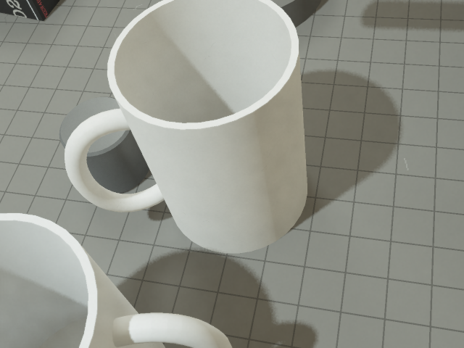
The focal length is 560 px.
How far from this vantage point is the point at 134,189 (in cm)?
34.0

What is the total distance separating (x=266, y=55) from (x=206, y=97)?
0.052 m

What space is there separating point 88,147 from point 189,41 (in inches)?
2.97

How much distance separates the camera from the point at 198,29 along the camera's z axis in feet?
0.900

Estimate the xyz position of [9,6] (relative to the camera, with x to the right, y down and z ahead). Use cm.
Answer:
(-17.6, -13.2, 44.1)

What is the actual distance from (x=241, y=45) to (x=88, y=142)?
9.2 cm

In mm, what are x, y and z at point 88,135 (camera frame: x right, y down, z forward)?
(-63, -17, 244)

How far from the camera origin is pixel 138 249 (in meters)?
0.317

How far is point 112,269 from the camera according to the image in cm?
31.2

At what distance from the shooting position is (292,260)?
29.9cm

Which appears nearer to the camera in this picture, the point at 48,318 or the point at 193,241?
the point at 48,318

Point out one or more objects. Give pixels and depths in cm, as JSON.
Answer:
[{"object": "mug", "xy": [200, 80], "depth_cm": 30.2}]

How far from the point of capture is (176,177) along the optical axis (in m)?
0.250

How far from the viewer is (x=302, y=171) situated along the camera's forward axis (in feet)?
0.945

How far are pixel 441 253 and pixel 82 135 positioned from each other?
189mm

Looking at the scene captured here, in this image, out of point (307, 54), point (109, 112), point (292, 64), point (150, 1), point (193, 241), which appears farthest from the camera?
point (150, 1)

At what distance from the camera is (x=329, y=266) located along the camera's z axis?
0.295m

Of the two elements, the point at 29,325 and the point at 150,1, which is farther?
the point at 150,1
